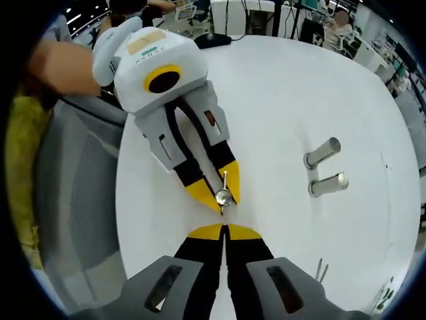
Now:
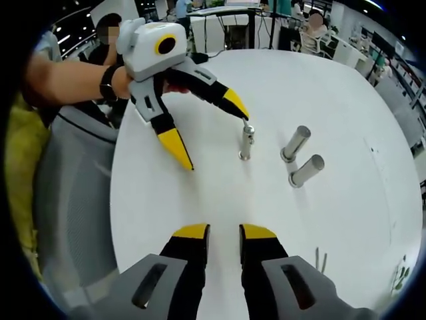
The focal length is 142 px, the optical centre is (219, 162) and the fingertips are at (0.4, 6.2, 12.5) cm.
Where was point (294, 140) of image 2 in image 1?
[322, 150]
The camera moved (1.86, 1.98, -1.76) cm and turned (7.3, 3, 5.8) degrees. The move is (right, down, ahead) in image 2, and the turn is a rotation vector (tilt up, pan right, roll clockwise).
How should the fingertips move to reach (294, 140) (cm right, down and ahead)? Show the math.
Match in image 1: (322, 150)
Lens distortion: too large to triangulate
Depth by eye ≈ 16.2 cm
Right of the camera ≈ 9.5 cm
Down from the camera ≈ -2.9 cm
From the fingertips = (right, down, depth) - fingertips = (9.5, -2.9, 16.2) - (0.4, 6.2, 12.5) = (9.1, -9.1, 3.7) cm
Would the fingertips close on that exact spot? no
